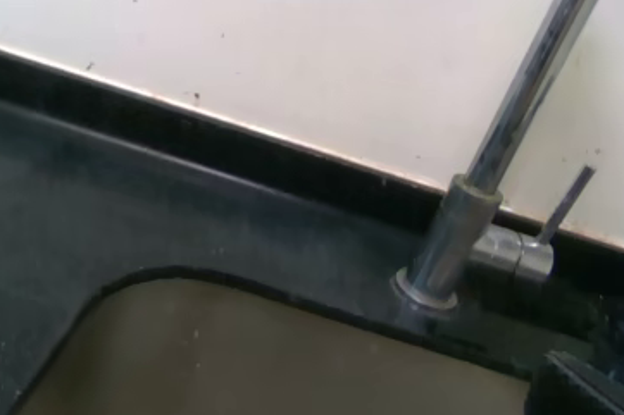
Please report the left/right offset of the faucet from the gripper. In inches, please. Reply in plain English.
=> 5.9 inches right or so.
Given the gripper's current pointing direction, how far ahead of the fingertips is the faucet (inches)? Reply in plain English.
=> It's 10.8 inches.
